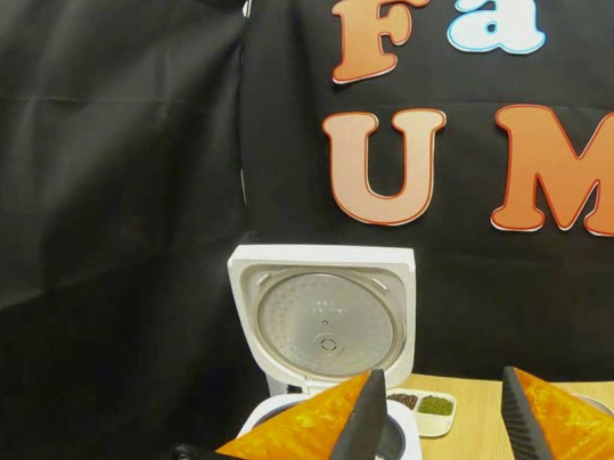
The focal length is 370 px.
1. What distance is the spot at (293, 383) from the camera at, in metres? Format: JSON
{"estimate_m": 0.535}
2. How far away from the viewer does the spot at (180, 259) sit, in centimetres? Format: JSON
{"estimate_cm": 93.4}
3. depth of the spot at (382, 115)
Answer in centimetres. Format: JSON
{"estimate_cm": 85.5}
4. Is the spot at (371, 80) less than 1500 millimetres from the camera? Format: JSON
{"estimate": true}
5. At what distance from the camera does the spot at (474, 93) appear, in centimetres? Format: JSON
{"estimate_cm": 71.5}
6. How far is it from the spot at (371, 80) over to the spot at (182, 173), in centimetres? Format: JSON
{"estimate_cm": 56.3}
